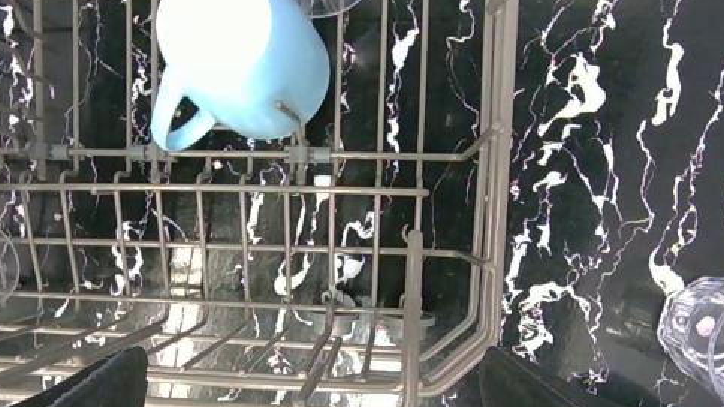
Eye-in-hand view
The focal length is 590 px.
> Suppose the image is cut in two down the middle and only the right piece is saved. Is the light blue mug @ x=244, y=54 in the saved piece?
no
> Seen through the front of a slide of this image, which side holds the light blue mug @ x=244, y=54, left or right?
left
